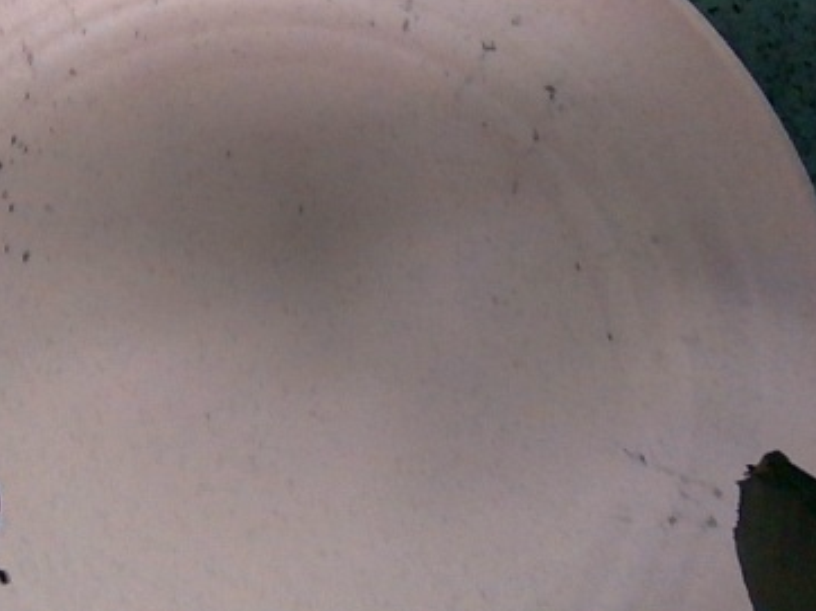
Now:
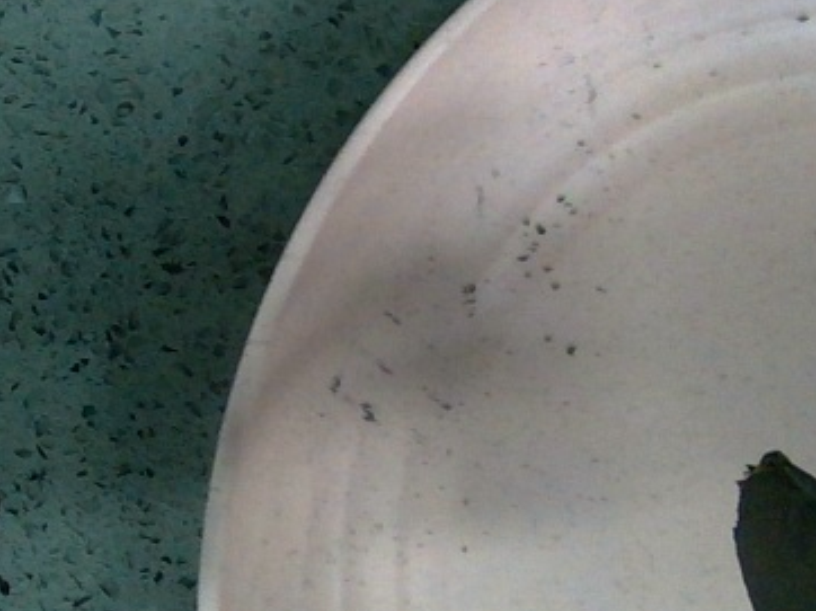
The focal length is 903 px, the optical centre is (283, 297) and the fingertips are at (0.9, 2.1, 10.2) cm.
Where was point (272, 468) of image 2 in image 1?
out of view
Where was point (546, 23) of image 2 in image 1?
out of view
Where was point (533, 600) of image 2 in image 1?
[5, 454]
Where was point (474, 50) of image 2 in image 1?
out of view
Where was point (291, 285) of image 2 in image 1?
out of view
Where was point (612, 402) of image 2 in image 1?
[61, 295]
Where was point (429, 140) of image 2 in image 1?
out of view
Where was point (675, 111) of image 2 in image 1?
[105, 66]
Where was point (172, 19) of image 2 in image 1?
out of view
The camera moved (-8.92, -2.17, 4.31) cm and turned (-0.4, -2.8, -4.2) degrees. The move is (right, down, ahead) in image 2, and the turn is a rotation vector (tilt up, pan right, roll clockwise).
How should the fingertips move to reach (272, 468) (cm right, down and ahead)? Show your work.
Match in image 1: out of view, so can't triangulate
Depth ≈ 12.4 cm
Right of the camera = (x - centre x) * depth / focal length = (272 - 283) * 12.4 / 903 = -0.2 cm
Down from the camera = (y - centre y) * depth / focal length = (468 - 297) * 12.4 / 903 = 2.3 cm
Offset = (right, down, depth) - fingertips = (-0.2, 2.3, 12.4) - (0.9, 2.1, 10.2) = (-1.1, 0.2, 2.2) cm
Would closing now pinch that exact spot? no
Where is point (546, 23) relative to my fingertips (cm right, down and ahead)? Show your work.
Match in image 1: out of view, so can't triangulate
Depth ≈ 12.9 cm
Right of the camera = (x - centre x) * depth / focal length = (546 - 283) * 12.9 / 903 = 3.8 cm
Down from the camera = (y - centre y) * depth / focal length = (23 - 297) * 12.9 / 903 = -3.9 cm
Offset = (right, down, depth) - fingertips = (3.8, -3.9, 12.9) - (0.9, 2.1, 10.2) = (2.9, -6.0, 2.7) cm
Would closing now pinch that exact spot? no
